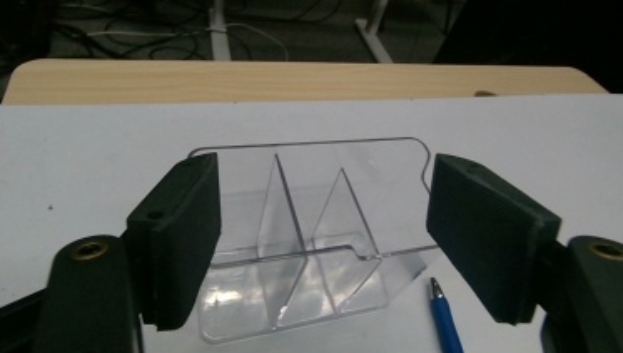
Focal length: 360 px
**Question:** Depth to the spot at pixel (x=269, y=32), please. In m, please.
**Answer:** 1.68 metres

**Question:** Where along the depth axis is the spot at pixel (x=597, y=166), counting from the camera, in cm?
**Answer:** 40 centimetres

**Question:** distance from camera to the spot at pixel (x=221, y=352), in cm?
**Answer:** 21 centimetres

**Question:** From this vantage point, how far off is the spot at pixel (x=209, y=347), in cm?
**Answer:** 21 centimetres

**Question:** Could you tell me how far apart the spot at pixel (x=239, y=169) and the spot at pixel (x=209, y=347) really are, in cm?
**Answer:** 11 centimetres

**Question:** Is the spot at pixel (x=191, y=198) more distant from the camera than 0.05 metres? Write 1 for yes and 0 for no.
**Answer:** 1

